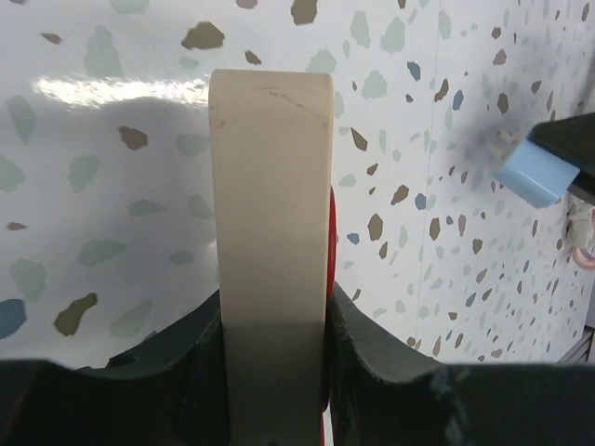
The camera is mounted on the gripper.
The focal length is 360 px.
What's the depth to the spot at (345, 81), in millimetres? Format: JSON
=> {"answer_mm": 202}
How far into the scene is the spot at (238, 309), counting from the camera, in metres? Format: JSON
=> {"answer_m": 0.095}
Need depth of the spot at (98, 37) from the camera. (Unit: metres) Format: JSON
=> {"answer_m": 0.130}
